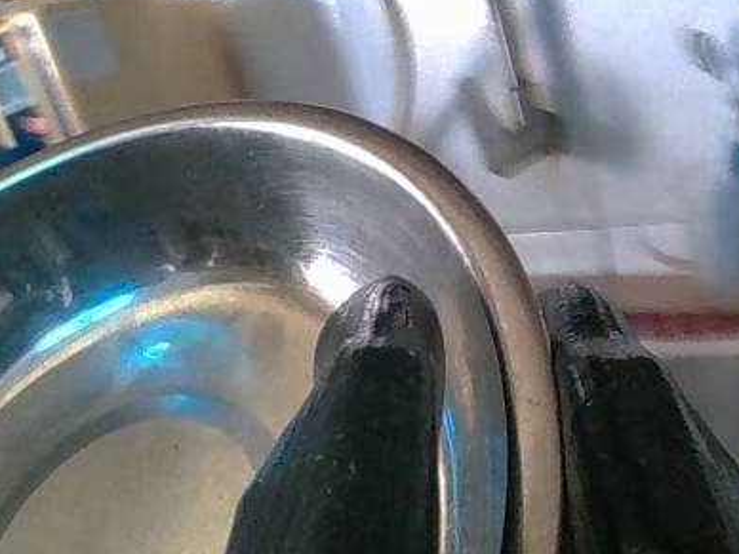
Point (242, 265) has a depth from the camera of 17.1 centimetres.
From where the picture was taken, point (621, 261) is about 53.3 centimetres away.
Depth-wise, of point (614, 450) and point (456, 82), the nearer is point (614, 450).
The distance between the camera and point (372, 231) comes out to 14.0 centimetres.
Of point (635, 84) and point (99, 58), the one sitting further away is point (99, 58).
The estimated distance from point (614, 450) to point (635, 84) is 45.7 centimetres.
